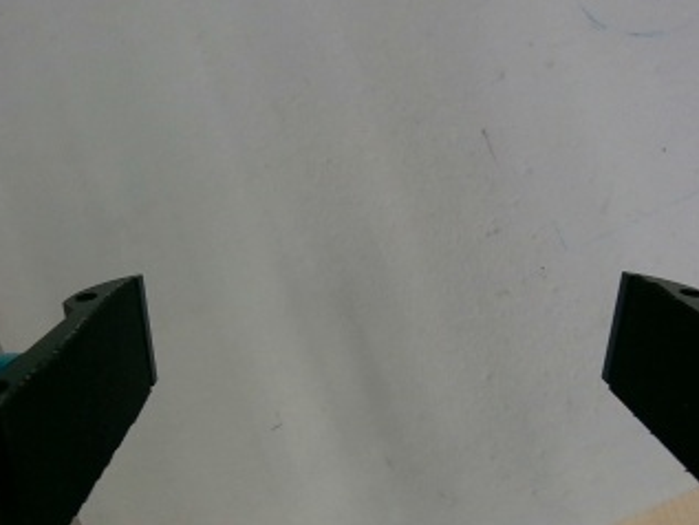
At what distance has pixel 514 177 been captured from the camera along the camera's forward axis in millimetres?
219

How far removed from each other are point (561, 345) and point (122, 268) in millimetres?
202

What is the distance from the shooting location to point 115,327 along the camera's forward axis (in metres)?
0.08

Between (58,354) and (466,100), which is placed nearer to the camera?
(58,354)

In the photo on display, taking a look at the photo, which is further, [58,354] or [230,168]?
[230,168]

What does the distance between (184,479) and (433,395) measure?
0.392ft

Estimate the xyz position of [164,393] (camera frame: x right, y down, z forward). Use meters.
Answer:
(-0.084, 0.060, 0.212)

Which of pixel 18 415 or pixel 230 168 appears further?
pixel 230 168

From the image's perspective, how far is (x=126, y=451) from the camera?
0.21m

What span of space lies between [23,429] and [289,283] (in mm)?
157

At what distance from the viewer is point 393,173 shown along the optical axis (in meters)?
0.22

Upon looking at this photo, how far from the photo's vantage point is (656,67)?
0.22 metres

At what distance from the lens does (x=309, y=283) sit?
0.706 feet

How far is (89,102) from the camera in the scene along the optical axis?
210mm

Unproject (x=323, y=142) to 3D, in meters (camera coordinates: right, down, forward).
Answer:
(-0.012, -0.054, 0.215)

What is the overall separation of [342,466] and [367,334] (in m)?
0.06

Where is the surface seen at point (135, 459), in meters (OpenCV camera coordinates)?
(-0.097, 0.090, 0.212)

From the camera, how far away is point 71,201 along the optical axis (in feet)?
0.69

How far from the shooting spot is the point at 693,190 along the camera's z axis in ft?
0.73

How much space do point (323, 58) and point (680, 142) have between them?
16.6 cm

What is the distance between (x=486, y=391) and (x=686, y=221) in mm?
119
